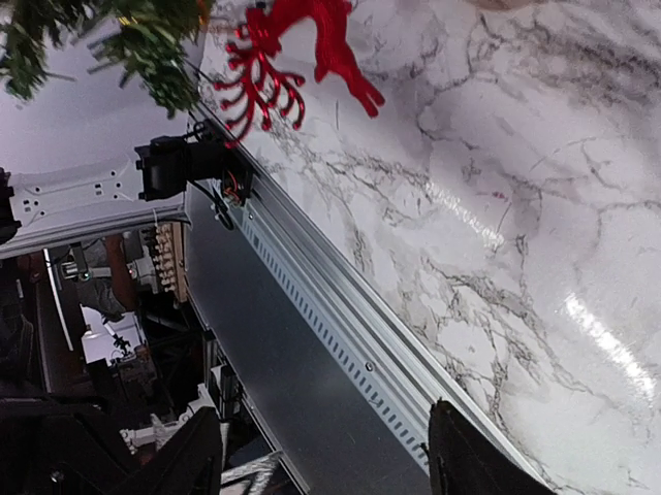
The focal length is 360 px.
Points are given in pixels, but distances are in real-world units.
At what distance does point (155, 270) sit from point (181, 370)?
2178 millimetres

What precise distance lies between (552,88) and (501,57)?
1.59 inches

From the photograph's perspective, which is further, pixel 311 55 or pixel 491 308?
pixel 311 55

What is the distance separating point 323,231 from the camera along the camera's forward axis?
37.8 centimetres

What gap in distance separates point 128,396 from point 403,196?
11.715 feet

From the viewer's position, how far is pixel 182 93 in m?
0.12

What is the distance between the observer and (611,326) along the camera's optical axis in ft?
0.53

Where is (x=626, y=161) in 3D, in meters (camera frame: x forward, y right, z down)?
(0.142, 0.167, -0.046)

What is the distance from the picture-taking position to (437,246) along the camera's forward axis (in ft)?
0.87

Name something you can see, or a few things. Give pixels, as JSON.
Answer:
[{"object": "red reindeer ornament", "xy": [331, 42]}]

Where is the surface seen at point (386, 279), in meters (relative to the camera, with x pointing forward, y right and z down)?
(0.316, 0.058, 0.032)

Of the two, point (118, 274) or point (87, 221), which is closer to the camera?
point (87, 221)

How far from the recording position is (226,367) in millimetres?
765

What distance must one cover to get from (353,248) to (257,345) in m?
0.34

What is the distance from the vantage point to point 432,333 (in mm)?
284

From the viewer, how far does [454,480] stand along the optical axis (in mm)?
75

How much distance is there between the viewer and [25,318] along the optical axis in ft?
10.03

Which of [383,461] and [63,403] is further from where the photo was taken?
[383,461]
